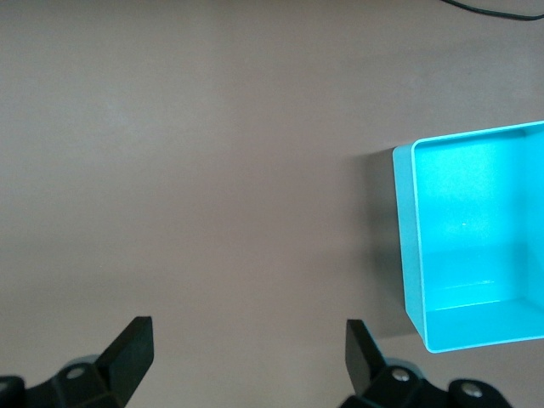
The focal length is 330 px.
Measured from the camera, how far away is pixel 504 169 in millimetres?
550

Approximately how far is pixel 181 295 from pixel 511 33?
69.4 centimetres

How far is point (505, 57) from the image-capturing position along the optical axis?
0.52 metres

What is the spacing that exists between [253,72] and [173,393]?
0.60 m

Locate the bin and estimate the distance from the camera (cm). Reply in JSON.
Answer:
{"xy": [407, 246], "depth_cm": 52.9}

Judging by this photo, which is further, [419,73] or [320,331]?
[320,331]

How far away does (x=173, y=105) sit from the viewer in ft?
1.74

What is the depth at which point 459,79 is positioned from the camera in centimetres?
52.5

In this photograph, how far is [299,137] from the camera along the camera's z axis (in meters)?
0.54

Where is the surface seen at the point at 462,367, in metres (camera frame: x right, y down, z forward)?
(0.355, 0.305, 0.612)

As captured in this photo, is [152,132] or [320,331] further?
[320,331]

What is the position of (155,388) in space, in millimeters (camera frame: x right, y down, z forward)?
(-225, 345, 616)

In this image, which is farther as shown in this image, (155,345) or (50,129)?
(155,345)

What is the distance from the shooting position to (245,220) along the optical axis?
0.56 m

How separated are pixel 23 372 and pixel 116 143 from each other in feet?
1.54

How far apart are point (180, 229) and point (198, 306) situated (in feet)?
0.47

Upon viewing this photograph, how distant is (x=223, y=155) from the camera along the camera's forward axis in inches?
21.39

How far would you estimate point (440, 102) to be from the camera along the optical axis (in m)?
0.53
